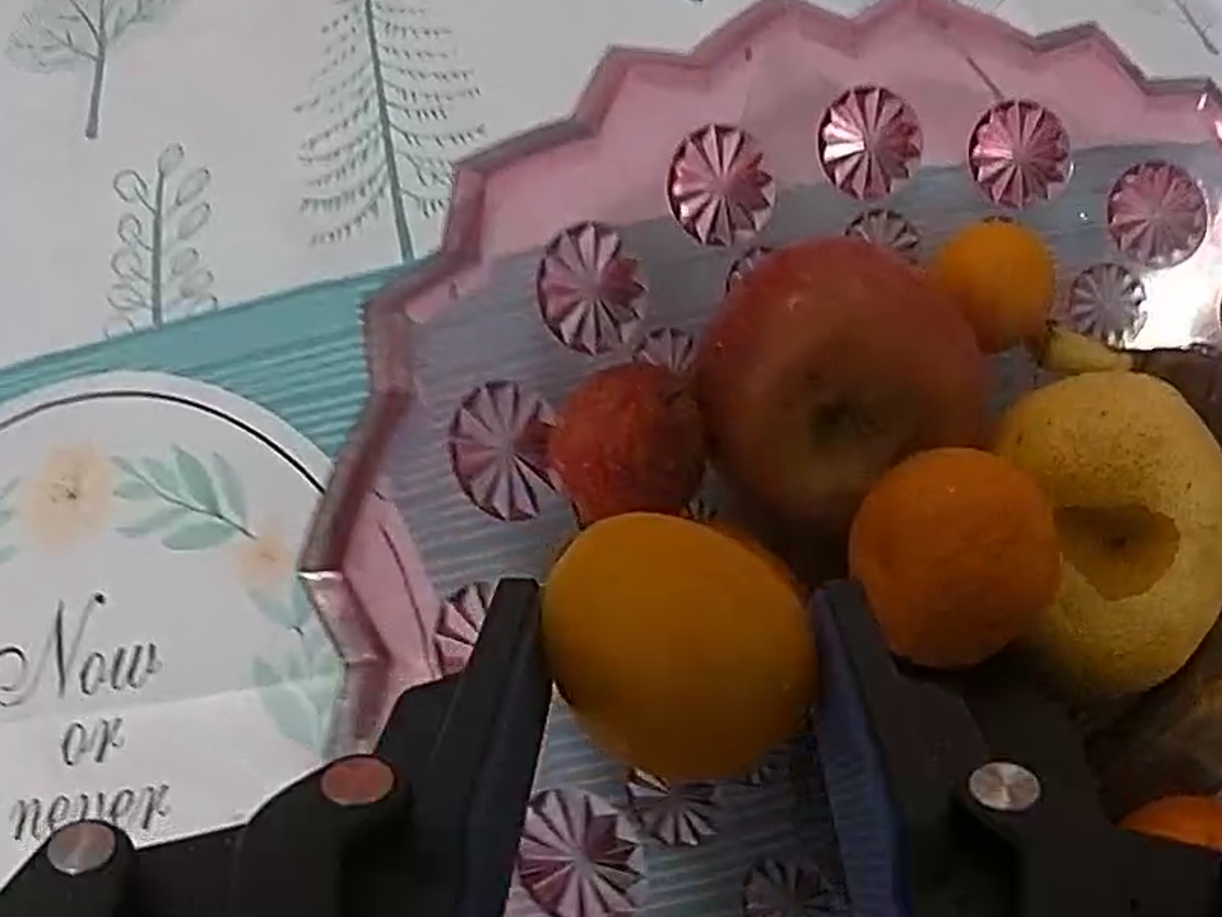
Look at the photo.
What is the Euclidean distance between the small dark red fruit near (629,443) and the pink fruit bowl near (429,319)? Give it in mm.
46 millimeters
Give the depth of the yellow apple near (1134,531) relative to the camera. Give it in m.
0.172 meters, roughly.
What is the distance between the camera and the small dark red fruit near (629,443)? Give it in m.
Depth: 0.181 meters.
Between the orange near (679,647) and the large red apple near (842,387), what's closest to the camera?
The orange, it seems.
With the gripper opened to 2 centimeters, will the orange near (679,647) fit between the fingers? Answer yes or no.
No
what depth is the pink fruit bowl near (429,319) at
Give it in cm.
Estimated at 17.8 centimeters.
